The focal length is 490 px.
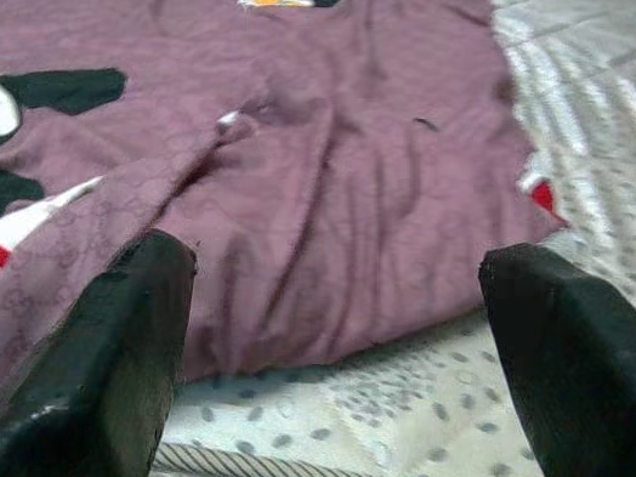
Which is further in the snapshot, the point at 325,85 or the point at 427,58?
the point at 427,58

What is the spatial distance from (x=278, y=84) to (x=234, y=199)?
0.107 meters

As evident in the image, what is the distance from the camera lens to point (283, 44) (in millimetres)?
496

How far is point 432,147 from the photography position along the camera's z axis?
11.82 inches

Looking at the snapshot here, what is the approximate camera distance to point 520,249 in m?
0.091

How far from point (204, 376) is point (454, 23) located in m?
0.491

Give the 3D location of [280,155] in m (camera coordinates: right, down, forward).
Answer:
(-0.021, -0.045, 0.272)

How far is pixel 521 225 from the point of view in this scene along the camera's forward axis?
27.7 cm

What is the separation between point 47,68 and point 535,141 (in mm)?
441

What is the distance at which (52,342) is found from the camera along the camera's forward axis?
6.2cm

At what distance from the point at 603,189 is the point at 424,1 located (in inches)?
14.10

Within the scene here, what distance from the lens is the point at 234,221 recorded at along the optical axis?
0.220 metres

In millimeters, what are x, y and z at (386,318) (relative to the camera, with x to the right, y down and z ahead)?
(33, 39, 246)

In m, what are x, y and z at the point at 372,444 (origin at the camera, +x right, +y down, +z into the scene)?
(0.024, 0.094, 0.227)

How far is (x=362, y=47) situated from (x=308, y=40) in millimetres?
58

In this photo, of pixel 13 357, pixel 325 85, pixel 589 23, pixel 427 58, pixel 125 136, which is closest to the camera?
pixel 13 357

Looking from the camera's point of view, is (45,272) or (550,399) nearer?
(550,399)

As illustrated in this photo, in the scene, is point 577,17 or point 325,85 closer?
point 325,85

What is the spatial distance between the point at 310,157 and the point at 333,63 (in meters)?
0.222

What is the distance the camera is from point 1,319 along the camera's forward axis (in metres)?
0.176

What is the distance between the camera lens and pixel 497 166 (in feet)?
1.011

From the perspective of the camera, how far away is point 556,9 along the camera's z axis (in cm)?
69.0

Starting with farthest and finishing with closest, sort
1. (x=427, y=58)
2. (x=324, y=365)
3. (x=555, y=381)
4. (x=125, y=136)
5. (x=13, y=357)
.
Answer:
(x=427, y=58), (x=125, y=136), (x=324, y=365), (x=13, y=357), (x=555, y=381)
